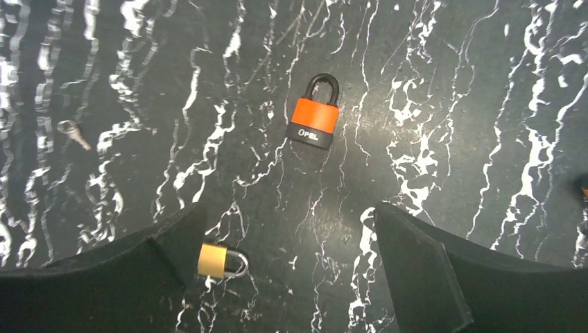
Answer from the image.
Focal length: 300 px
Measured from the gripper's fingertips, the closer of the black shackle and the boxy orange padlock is the boxy orange padlock.
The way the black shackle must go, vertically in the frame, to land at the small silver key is down.
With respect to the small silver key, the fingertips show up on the right side of the frame.
